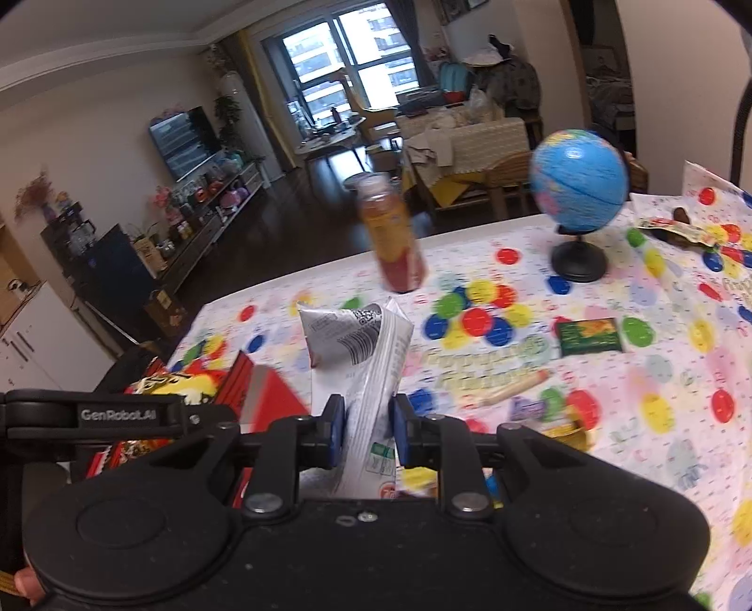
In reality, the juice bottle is 2.4 in wide.
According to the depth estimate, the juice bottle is 18.5 in from the camera.
